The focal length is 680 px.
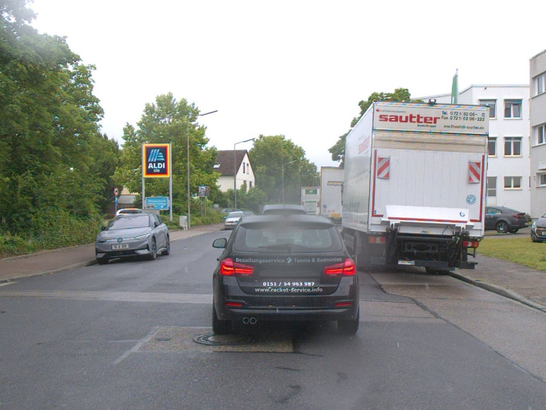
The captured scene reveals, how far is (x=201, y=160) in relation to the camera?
209ft

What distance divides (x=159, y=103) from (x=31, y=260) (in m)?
43.1

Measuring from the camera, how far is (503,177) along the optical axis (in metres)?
66.6

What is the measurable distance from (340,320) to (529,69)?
51.0 m

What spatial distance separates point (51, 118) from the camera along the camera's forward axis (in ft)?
88.1

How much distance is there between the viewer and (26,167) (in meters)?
26.1

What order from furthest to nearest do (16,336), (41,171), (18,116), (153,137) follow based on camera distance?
(153,137) > (41,171) > (18,116) > (16,336)

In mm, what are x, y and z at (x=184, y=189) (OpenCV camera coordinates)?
(-7968, -1360, 60992)

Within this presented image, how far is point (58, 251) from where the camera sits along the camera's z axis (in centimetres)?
2571

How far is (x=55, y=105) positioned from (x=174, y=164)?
33166 mm

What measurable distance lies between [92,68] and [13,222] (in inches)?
483

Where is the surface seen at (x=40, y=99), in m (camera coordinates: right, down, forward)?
(-9.28, -4.02, 27.22)

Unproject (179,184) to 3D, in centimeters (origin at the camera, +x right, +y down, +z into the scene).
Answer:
(-842, -175, 6113)

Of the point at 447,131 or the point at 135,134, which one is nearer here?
the point at 447,131

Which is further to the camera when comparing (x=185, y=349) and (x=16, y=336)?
(x=16, y=336)

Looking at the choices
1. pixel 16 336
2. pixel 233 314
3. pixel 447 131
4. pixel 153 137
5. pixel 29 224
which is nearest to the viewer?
pixel 233 314

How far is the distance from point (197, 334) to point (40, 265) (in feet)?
44.6

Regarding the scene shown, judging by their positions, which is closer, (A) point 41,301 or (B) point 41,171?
(A) point 41,301

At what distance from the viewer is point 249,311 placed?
734 cm

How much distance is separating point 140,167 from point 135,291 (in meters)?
48.2

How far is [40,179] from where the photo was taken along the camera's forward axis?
26175 mm

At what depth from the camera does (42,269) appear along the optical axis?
19079 millimetres

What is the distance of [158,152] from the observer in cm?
5176
